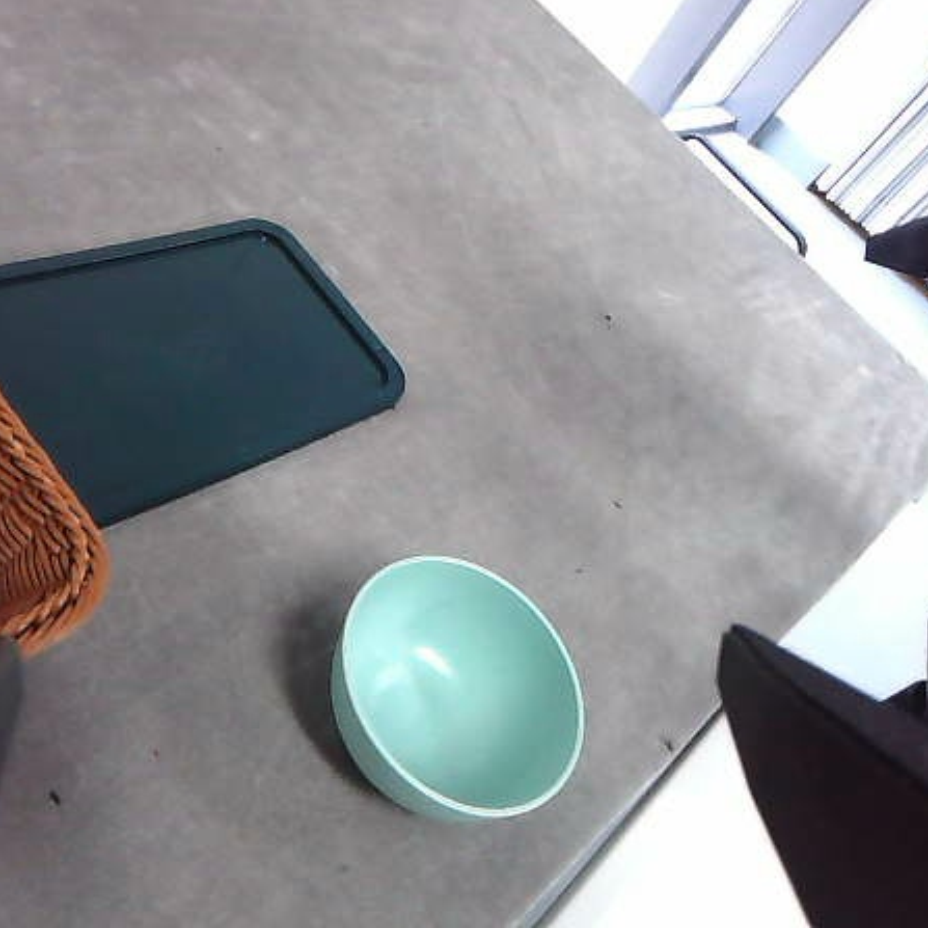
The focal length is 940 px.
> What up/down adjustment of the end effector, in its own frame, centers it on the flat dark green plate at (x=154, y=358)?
Go 2.9 inches down.
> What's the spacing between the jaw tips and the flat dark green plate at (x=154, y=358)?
That's about 16.6 inches.
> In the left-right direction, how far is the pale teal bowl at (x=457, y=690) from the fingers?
Should be 1.5 inches to the right.
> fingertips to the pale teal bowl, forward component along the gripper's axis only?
Around 11.2 inches to go.
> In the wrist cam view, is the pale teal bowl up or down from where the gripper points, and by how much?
I'd say 8.3 inches down.
